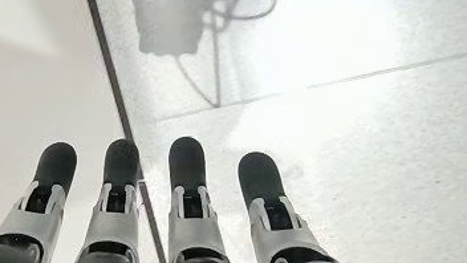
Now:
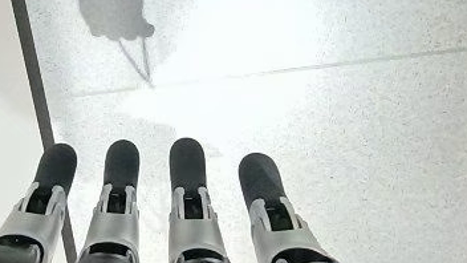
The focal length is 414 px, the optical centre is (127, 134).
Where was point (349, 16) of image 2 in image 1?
[435, 12]
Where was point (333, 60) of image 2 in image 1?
[423, 58]
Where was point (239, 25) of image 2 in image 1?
[315, 35]
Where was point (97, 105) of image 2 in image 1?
[178, 126]
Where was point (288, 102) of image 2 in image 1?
[377, 106]
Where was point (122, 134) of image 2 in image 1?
hidden
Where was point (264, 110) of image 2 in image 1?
[351, 116]
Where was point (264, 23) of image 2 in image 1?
[341, 29]
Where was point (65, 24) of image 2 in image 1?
[143, 55]
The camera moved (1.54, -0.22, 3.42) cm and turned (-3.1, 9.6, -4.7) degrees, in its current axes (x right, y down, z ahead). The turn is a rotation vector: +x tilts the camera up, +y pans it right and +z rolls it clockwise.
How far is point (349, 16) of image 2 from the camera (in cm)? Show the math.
In image 1: (435, 12)
Lens distortion: too large to triangulate
Depth by eye: about 51.6 cm
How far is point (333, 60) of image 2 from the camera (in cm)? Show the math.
In image 1: (423, 58)
Lens distortion: too large to triangulate
Depth by eye: about 52.9 cm
